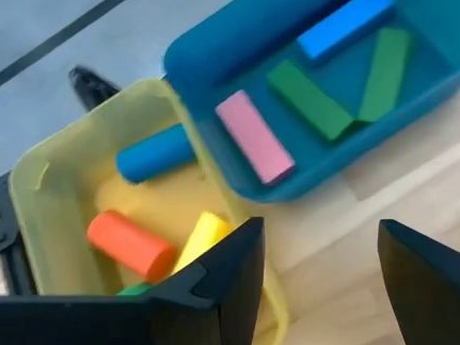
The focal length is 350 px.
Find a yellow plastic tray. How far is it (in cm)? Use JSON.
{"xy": [68, 185], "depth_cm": 26.8}
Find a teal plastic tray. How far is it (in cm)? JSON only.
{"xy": [457, 16], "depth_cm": 22.3}
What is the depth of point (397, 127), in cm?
23.3
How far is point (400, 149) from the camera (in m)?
0.249
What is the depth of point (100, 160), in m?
0.274
